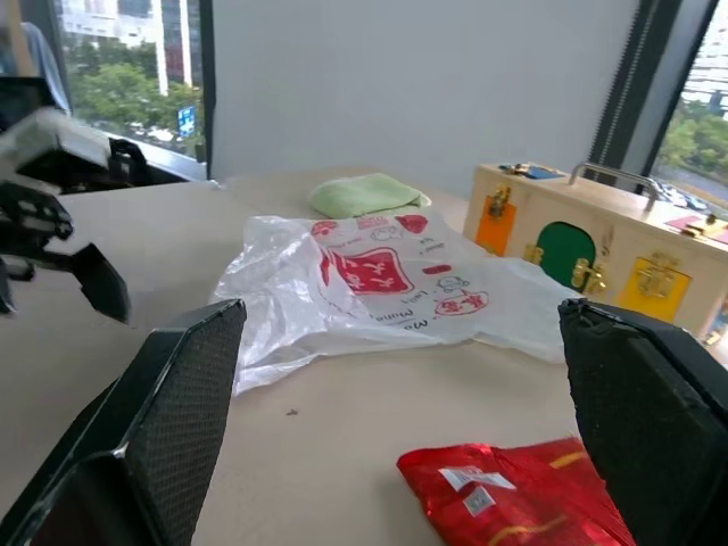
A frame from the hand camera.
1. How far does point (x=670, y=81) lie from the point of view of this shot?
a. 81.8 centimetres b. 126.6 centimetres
a
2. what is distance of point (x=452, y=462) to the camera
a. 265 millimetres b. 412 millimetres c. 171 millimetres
a
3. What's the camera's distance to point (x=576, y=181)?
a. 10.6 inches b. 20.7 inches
b
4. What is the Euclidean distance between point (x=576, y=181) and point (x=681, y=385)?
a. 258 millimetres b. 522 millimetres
b
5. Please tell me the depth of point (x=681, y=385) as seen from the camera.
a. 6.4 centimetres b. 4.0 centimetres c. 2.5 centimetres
a
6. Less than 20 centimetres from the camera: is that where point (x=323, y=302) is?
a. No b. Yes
a
